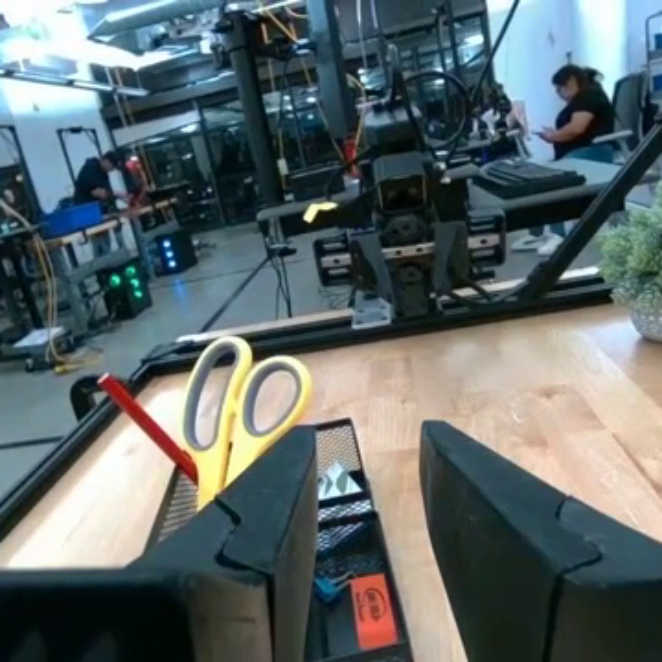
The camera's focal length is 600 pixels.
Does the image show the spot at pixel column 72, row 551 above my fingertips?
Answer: no
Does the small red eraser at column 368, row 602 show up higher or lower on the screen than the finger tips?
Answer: lower
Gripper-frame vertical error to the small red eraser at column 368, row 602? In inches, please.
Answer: down 7.6
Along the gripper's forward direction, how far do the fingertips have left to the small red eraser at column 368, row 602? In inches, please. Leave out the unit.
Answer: 6.3
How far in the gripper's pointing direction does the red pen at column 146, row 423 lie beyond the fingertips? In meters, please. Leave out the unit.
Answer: 0.176
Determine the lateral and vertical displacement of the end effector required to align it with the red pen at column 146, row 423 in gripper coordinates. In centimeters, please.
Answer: left 9.4, then down 9.1
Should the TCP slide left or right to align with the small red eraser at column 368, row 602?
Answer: right
